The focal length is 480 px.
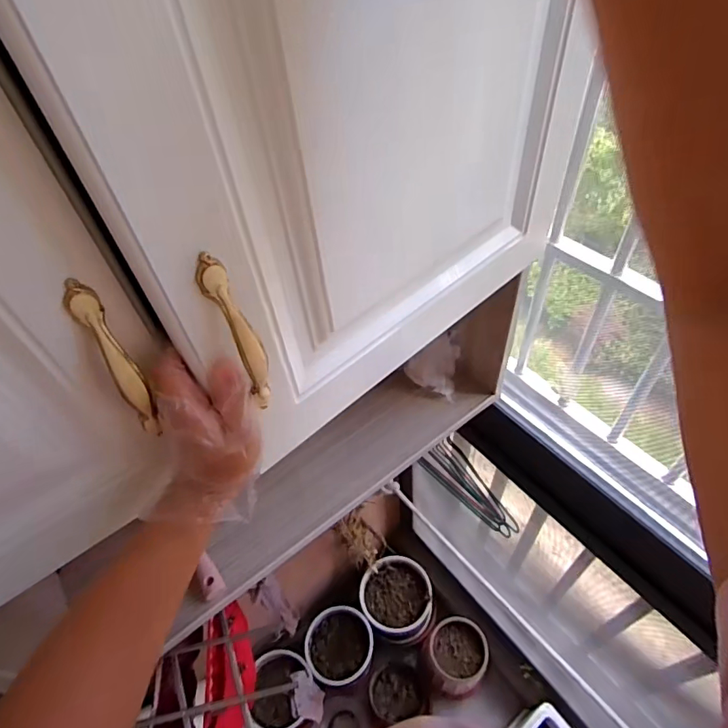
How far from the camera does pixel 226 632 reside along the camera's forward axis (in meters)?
0.83

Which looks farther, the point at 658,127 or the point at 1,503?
the point at 1,503

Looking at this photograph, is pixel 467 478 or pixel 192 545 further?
pixel 467 478

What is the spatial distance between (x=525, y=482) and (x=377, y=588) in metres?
0.98

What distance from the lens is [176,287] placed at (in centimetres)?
25.2

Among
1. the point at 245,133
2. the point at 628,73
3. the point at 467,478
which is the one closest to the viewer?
the point at 628,73

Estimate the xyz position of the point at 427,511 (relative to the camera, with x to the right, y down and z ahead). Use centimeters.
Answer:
(20.7, 48.4, 155.7)

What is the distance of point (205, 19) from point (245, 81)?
0.101ft

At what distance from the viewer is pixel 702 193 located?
17.4cm

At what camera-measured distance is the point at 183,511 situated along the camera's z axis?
0.33 m

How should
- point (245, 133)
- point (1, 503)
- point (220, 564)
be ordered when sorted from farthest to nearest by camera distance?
1. point (220, 564)
2. point (1, 503)
3. point (245, 133)

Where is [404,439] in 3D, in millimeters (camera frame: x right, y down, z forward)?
(65, 121, 758)

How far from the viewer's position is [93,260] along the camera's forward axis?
0.820 ft

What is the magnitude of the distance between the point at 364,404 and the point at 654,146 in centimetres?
66.8

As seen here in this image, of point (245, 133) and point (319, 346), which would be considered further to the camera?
point (319, 346)

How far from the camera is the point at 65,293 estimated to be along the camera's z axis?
24.9 cm

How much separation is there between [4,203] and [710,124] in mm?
284

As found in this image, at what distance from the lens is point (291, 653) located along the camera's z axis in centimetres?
145.5

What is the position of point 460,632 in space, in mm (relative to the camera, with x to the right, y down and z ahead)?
(315, 875, 1550)

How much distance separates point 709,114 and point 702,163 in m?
0.02

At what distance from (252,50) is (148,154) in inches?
2.75

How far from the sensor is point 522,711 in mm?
1541

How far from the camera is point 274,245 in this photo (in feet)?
0.96
